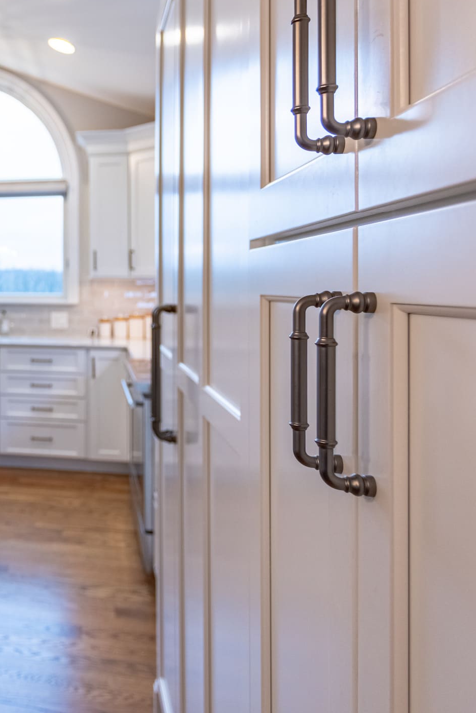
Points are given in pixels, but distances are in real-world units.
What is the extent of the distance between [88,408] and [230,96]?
3632 mm

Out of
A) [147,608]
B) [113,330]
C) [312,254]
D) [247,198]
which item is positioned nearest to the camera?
[312,254]

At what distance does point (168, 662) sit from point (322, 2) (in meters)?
1.70

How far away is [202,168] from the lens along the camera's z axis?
111 cm

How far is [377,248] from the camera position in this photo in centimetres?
42

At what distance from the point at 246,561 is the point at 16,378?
153 inches

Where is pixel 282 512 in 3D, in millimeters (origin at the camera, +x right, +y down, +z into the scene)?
(48, 169, 675)

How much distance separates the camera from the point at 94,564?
9.58 ft

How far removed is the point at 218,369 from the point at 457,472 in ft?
2.20

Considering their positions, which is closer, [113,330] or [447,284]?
[447,284]

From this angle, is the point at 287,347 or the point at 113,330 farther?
the point at 113,330

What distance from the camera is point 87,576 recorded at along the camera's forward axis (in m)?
2.78

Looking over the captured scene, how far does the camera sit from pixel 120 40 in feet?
11.4

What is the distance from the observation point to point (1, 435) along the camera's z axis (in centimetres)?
442

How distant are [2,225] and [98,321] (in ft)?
3.98

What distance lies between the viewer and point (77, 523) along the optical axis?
344 cm

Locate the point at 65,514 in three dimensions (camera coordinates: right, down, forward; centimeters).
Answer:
(-100, 91, 358)

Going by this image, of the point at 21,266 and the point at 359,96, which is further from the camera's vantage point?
the point at 21,266

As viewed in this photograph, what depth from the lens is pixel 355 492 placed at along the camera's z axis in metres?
0.45

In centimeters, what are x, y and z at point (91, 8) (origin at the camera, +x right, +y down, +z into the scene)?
(-81, -192, 322)

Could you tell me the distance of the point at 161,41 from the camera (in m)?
1.68

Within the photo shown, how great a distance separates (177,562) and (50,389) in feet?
10.2

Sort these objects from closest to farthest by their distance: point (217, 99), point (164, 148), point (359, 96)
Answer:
1. point (359, 96)
2. point (217, 99)
3. point (164, 148)
